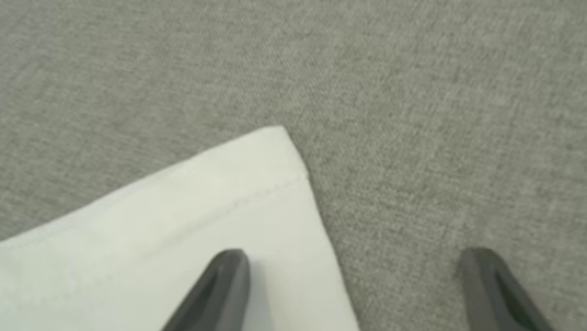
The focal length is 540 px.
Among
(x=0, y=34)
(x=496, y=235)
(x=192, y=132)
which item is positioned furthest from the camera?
(x=0, y=34)

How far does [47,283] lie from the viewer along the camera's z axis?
0.394 feet

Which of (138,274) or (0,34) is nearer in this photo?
(138,274)

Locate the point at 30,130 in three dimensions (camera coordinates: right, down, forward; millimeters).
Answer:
(-69, -9, 150)

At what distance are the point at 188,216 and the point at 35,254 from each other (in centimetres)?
3.7

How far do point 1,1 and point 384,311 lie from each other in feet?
0.57

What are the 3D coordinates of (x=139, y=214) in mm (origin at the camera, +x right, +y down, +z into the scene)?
(-33, 11, 121)

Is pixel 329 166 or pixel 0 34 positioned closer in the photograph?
pixel 329 166

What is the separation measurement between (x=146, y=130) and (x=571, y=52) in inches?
3.91

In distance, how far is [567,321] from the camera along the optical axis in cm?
8.3

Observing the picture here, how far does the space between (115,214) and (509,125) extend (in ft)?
0.28

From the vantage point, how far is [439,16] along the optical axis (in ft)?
0.43

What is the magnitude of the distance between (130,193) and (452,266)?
7.3 centimetres

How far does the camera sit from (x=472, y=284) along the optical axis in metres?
0.09

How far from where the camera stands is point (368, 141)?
0.12 metres

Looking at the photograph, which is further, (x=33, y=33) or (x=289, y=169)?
(x=33, y=33)

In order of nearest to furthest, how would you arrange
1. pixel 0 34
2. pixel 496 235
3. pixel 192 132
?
pixel 496 235 < pixel 192 132 < pixel 0 34

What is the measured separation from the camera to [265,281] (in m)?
0.10

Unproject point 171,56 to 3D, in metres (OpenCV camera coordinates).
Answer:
(-0.032, -0.029, 0.152)

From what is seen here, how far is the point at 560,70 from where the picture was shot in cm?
11.3

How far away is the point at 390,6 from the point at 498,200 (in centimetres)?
6.3

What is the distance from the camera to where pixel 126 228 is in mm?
120

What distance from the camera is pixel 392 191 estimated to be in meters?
0.11
